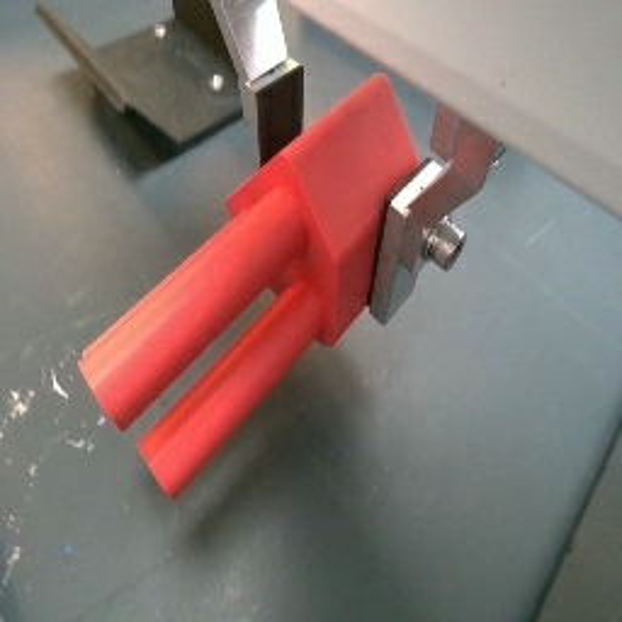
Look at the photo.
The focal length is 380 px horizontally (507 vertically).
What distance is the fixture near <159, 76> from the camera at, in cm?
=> Roughly 27.3 cm.
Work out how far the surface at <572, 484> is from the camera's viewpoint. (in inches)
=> Roughly 6.1 in.
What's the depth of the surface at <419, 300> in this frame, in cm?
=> Roughly 19.6 cm.
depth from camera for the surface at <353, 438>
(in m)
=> Roughly 0.160 m.
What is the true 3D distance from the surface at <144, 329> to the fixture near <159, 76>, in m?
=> Roughly 0.228 m.
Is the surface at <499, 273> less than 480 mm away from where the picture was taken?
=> Yep.
